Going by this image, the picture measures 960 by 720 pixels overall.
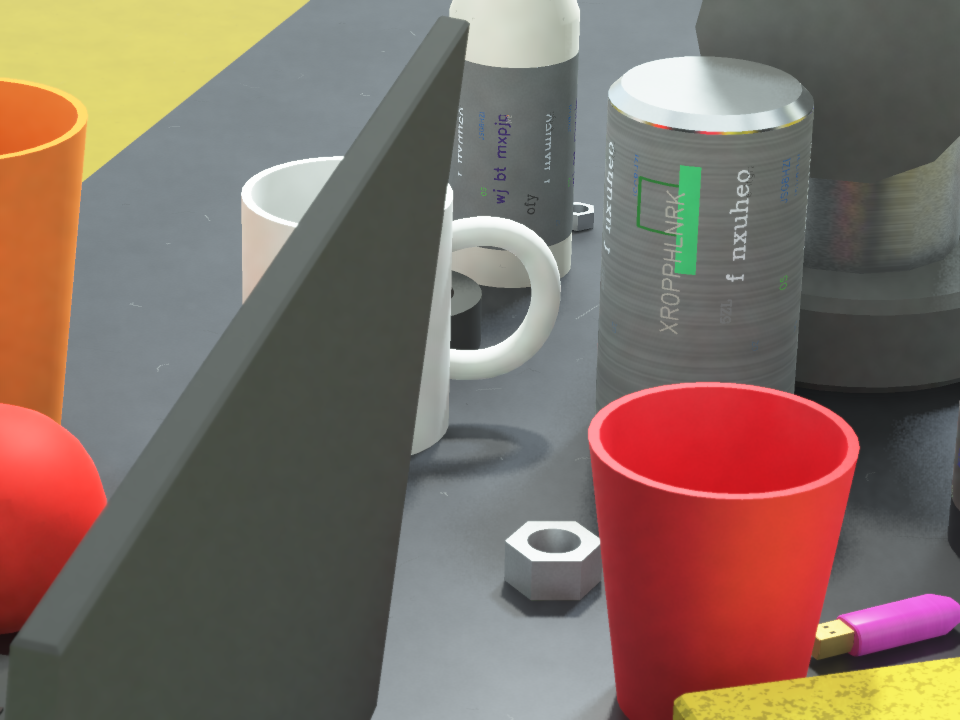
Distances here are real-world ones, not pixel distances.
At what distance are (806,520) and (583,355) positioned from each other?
0.28 metres

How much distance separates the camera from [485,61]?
110.7 centimetres

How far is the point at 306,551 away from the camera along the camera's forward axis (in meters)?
0.68

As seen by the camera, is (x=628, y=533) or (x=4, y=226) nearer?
(x=628, y=533)

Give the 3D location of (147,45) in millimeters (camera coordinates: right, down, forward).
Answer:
(-393, -371, 3617)

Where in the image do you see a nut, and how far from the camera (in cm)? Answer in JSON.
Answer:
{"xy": [553, 561], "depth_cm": 91.3}

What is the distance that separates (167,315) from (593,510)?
21.2 cm

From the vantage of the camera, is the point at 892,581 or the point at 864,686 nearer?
the point at 864,686

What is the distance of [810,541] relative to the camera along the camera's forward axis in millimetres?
818

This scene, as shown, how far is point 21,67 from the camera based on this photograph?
11.592 feet

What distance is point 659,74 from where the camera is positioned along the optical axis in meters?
0.99

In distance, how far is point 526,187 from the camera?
112.5cm

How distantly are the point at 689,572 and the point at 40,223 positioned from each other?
26.3 centimetres

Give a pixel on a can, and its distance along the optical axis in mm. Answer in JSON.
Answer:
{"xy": [702, 226], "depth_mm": 966}

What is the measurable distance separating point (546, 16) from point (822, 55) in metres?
0.12

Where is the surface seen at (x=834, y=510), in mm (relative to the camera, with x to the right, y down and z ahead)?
(95, 40, 821)

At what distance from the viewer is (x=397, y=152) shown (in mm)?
688

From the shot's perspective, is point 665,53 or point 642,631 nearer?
point 642,631

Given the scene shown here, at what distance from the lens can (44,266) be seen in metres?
0.97
